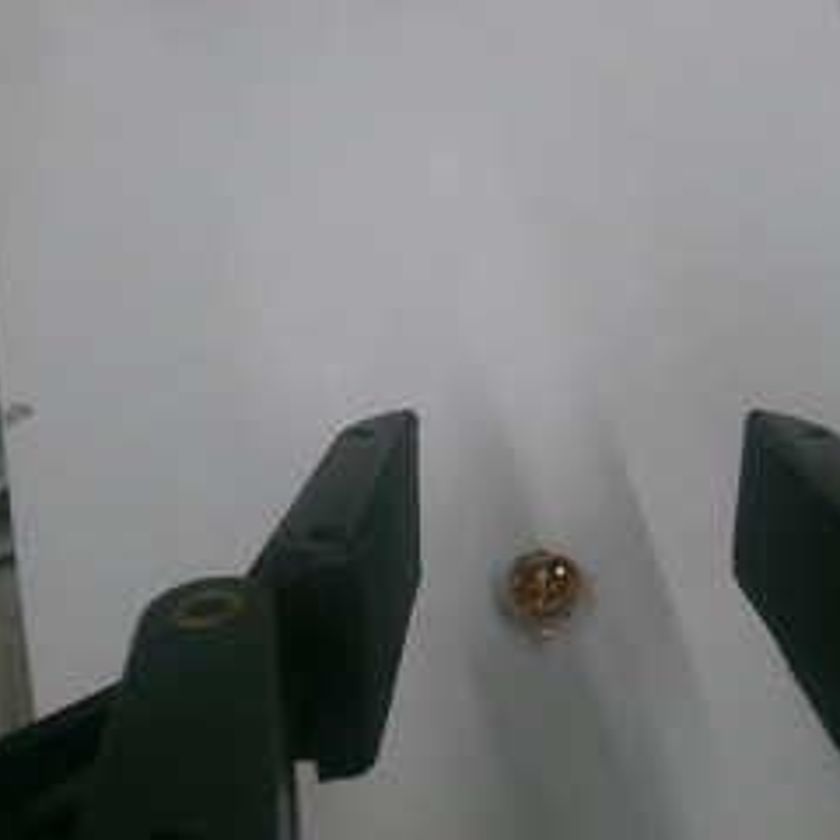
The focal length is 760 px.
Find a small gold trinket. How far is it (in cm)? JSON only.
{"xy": [544, 575], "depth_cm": 12.5}
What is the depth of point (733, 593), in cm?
12.9
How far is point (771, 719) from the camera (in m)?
0.124
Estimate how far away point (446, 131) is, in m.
0.155
